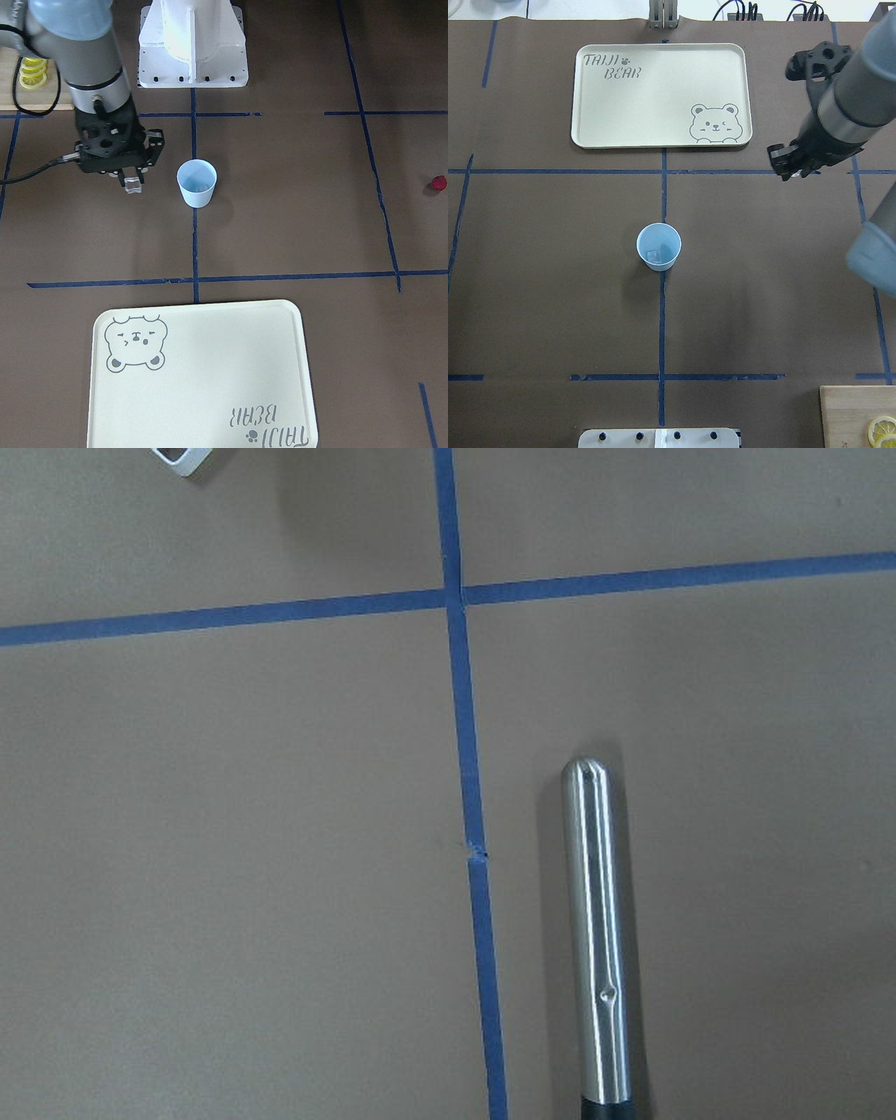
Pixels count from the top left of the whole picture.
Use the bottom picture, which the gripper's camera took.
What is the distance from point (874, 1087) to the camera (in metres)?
0.35

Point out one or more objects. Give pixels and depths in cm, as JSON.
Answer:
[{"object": "muddler", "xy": [599, 938], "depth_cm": 33.7}]

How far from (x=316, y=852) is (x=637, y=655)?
0.20m

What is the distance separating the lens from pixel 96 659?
0.34 m

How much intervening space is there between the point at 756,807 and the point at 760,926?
63mm

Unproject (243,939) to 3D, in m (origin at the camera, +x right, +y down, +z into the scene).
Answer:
(-0.110, 0.082, 0.350)

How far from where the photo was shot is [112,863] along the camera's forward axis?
34.8cm

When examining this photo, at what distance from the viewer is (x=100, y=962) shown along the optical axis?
1.148ft

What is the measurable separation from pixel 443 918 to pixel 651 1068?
0.14 meters

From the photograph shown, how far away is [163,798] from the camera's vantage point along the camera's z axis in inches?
13.67

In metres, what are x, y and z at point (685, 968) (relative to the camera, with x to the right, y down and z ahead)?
(0.127, 0.097, 0.350)

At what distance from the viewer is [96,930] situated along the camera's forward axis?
1.146 feet

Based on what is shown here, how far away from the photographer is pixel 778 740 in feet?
1.14

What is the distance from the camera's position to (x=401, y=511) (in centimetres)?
34.2

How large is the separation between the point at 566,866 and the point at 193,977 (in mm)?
208
